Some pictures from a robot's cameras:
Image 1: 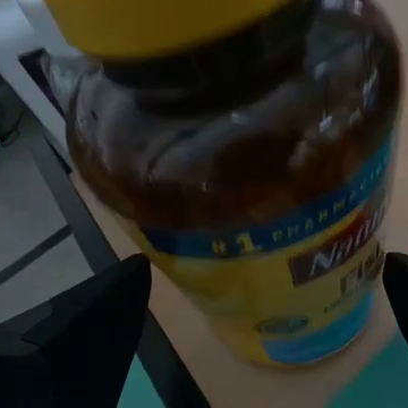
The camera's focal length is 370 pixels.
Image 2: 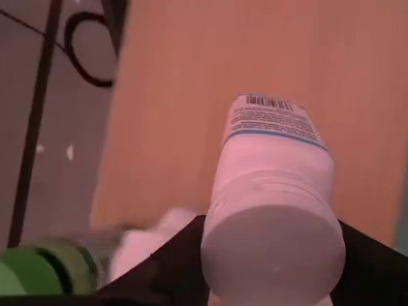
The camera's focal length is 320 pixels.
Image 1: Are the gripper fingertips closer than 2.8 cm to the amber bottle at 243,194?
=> no
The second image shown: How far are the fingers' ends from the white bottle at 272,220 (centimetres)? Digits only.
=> 3.9
